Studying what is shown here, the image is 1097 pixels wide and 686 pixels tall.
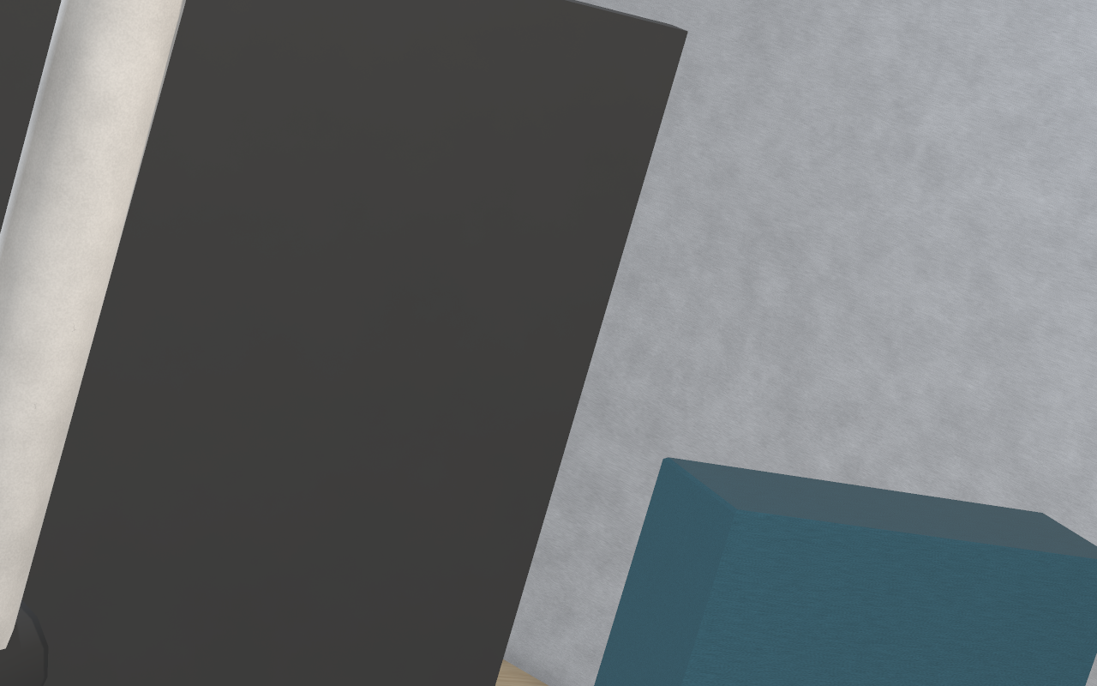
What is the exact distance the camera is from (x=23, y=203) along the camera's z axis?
80.8cm

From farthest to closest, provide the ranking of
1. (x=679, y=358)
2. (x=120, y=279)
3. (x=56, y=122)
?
(x=679, y=358)
(x=120, y=279)
(x=56, y=122)

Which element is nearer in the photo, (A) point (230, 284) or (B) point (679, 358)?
(A) point (230, 284)

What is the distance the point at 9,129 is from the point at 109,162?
0.376 m

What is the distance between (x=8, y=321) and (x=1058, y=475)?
2.518 metres

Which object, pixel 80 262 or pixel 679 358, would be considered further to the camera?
pixel 679 358

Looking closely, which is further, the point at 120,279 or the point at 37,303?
the point at 120,279

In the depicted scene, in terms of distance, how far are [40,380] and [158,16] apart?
0.135 m

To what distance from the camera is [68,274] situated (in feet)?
2.660

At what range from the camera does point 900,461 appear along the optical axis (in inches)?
130.56

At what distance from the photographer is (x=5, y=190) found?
1168 millimetres

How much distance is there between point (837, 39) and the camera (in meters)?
3.388

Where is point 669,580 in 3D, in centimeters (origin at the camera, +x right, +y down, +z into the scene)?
(14.0, 27.5, 267.8)

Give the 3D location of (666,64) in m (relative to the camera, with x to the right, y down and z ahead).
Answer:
(0.066, -0.157, 1.305)

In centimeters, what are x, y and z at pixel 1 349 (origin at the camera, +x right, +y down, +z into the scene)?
(-19.3, 0.2, 81.6)

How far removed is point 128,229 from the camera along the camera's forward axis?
3.941 feet

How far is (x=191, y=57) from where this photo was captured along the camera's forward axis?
118.7 centimetres

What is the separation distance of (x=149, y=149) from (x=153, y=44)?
0.401m

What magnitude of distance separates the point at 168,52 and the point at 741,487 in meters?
1.931

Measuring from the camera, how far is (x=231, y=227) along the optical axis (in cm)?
122.5

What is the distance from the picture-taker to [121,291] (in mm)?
1210

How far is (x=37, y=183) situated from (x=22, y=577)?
14.9 cm

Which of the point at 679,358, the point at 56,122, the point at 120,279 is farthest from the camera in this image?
the point at 679,358
